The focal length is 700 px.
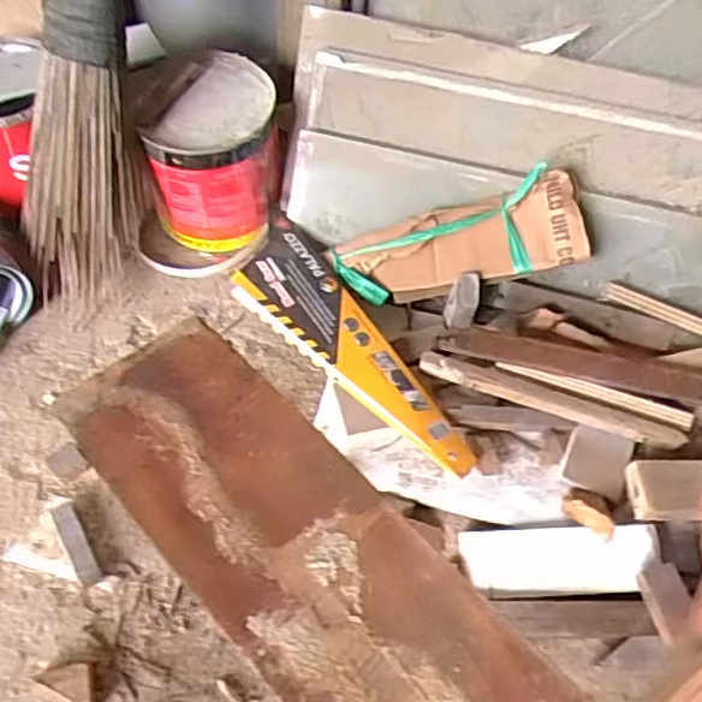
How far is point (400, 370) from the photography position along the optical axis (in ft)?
2.28

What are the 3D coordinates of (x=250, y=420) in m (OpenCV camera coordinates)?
(-0.065, 0.045, 0.454)

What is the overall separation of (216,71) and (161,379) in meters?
0.42

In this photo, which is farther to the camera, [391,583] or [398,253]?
[398,253]

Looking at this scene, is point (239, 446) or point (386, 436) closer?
point (239, 446)

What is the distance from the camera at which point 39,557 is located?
2.030ft

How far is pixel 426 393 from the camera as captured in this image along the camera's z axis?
0.68m

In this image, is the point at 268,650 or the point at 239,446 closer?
the point at 268,650

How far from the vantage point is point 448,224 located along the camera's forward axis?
2.372 feet

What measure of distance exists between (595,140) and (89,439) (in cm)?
56.9

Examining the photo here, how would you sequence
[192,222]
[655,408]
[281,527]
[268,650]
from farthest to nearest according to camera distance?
[192,222]
[655,408]
[281,527]
[268,650]

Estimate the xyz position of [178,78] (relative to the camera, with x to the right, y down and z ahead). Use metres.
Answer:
(-0.177, -0.280, 0.720)

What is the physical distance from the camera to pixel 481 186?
0.74m

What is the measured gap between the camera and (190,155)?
68.7 cm

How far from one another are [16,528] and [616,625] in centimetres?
53.4

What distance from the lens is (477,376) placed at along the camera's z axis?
2.315 ft

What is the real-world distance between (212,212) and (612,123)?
425 mm

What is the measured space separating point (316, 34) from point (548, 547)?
1.812 ft

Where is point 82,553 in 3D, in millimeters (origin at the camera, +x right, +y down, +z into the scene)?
(-233, 176, 608)

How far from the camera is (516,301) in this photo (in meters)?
0.75

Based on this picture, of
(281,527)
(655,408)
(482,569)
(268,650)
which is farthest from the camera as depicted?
(655,408)

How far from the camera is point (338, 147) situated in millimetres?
745

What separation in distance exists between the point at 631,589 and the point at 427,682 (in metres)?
0.34
